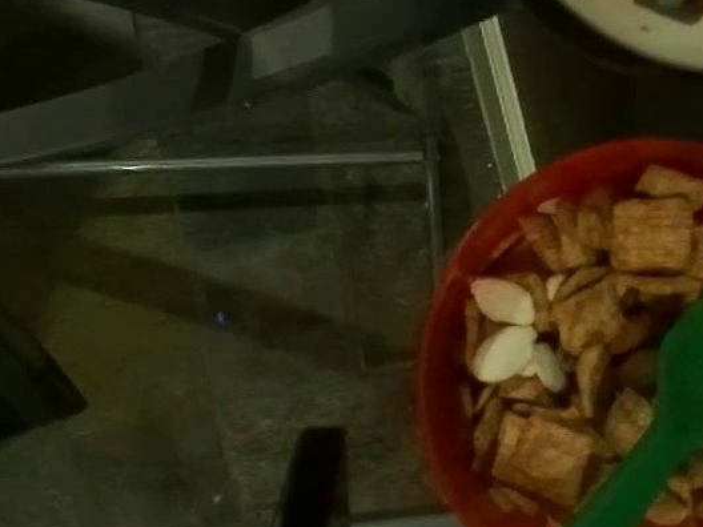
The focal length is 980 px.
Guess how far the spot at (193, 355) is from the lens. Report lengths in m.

1.037 metres.

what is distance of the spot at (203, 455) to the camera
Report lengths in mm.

1038 millimetres.

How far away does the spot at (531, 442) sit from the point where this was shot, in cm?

24.8 centimetres.

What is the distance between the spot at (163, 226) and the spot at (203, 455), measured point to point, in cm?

24.4 centimetres.

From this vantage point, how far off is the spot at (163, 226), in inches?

40.8 inches.

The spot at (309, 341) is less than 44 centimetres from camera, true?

No.

